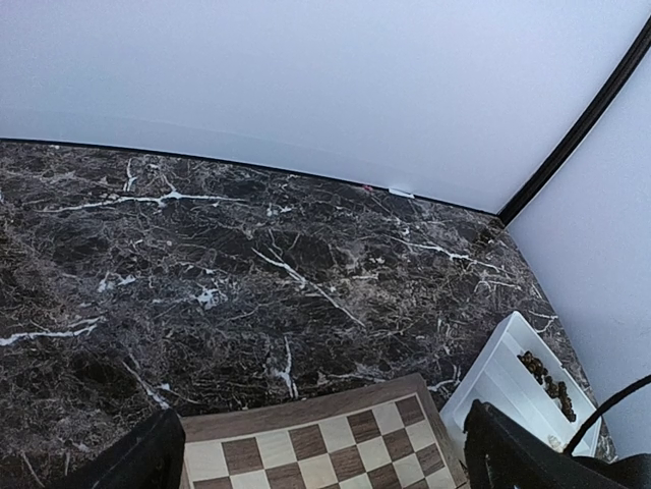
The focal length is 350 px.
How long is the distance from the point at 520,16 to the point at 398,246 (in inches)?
18.16

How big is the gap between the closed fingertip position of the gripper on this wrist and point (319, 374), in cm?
27.8

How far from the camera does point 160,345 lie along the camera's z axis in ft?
1.01

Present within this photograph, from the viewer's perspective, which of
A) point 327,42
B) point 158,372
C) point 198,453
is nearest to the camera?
point 198,453

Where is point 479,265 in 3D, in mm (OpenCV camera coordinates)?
(313, 37, 621)

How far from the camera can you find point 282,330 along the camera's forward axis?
37.8 centimetres

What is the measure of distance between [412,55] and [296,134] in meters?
0.23

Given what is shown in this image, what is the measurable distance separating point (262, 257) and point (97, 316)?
8.37 inches

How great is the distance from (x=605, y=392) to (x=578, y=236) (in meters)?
0.37

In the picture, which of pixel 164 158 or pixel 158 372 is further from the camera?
pixel 164 158

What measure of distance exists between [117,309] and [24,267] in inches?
4.95

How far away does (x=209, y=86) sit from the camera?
454 mm

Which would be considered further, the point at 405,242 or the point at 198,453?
the point at 405,242

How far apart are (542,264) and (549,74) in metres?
0.46

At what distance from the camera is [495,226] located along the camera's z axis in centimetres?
76.7

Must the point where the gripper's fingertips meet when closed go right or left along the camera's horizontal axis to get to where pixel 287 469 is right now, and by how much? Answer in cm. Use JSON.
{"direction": "left", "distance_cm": 2.7}

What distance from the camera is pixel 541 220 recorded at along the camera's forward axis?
30.13 inches

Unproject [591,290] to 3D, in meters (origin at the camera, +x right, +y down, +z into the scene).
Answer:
(0.624, 0.101, 0.617)

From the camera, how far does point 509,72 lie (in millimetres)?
524

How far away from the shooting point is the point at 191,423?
254mm

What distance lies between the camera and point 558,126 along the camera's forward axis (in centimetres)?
65.1

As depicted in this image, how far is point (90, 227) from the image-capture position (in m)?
0.36

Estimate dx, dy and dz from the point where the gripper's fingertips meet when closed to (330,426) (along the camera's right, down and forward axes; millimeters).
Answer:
(10, 115, 206)

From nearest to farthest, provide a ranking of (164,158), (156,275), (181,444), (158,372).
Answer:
(181,444) < (158,372) < (156,275) < (164,158)

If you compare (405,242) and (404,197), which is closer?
(405,242)

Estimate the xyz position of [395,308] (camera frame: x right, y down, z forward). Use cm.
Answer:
(10.8, 8.5, 46.5)

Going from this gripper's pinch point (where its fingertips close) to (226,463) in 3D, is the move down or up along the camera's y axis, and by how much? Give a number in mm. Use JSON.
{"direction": "down", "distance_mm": 123}
